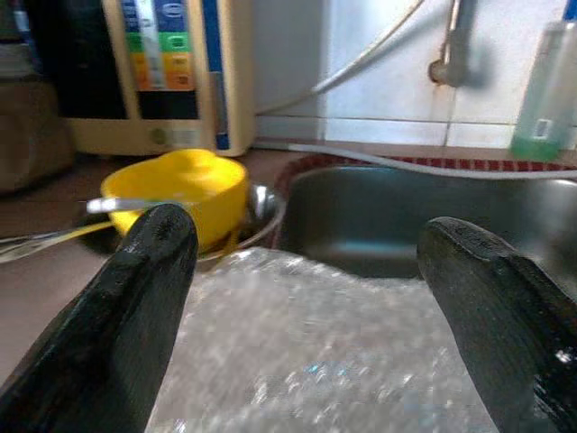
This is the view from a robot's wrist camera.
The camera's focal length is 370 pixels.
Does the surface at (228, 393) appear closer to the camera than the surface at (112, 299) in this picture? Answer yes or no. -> No.
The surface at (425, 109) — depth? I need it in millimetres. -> 542
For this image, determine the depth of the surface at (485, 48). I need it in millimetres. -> 498
